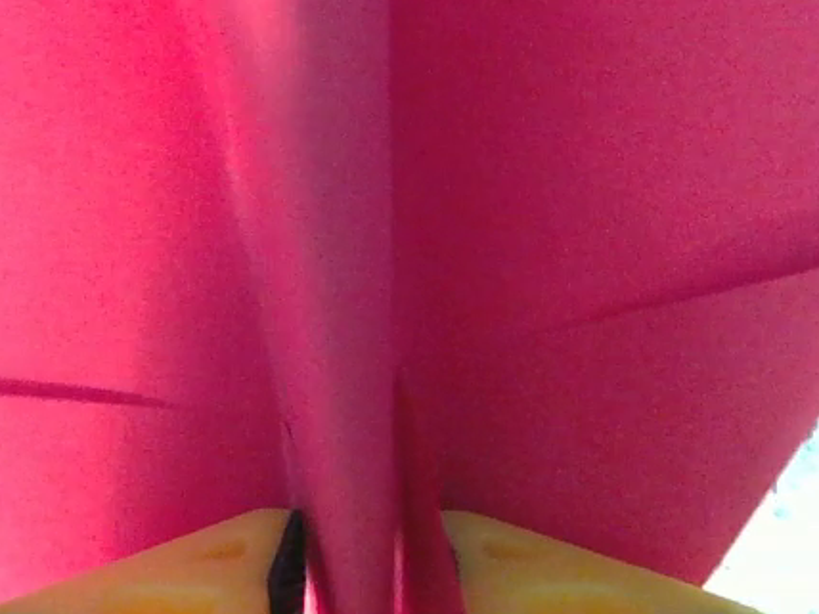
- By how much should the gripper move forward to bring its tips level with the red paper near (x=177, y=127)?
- 16 millimetres
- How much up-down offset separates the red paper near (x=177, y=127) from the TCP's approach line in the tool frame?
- 49 millimetres up
